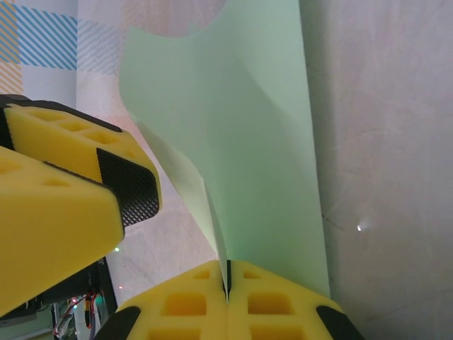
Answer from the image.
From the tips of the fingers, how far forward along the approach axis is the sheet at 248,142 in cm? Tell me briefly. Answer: About 2.3 centimeters along the axis.
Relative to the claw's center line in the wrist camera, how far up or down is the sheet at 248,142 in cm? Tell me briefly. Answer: Around 3.9 centimeters up, I think.
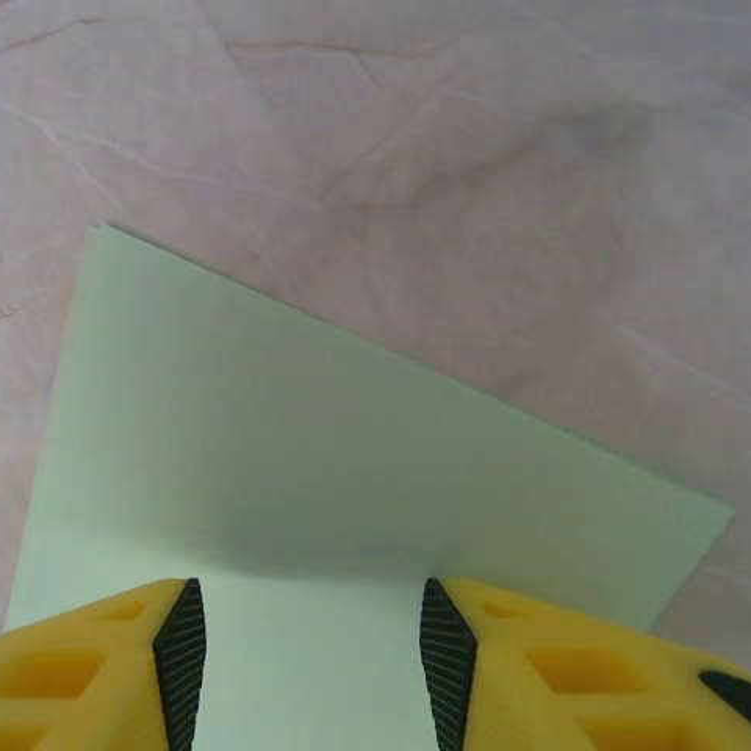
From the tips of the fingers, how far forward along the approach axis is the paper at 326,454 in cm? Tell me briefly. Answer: About 1.0 centimeters along the axis.
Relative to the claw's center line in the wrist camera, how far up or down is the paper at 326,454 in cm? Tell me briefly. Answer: Around 2.2 centimeters up, I think.
